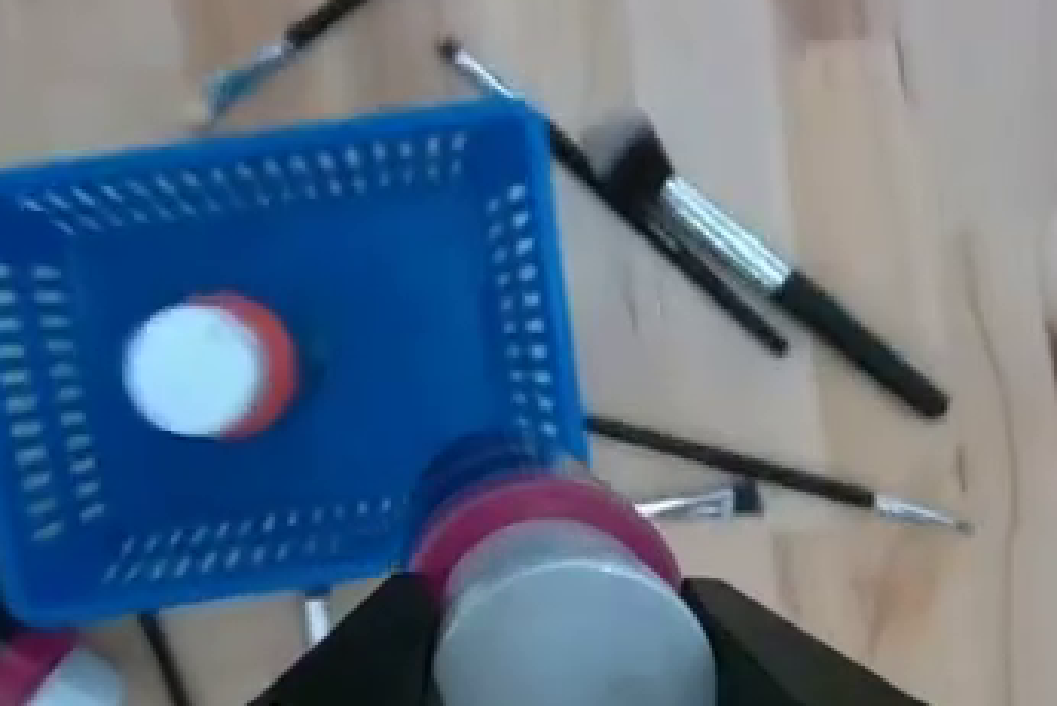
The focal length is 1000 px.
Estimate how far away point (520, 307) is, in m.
0.277
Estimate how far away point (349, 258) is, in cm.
30.2
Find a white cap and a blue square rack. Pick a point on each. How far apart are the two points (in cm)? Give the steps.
White cap: at (74, 704), depth ≈ 29.0 cm
Blue square rack: at (365, 218), depth ≈ 30.1 cm
Gap in the image plane ≈ 16.7 cm
Depth gap = 30.1 - 29.0 = 1.1 cm
Total distance = √(gap in the image plane² + depth gap²) = √(16.7² + 1.1²) = 16.7 cm
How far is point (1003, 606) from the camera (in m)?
0.329
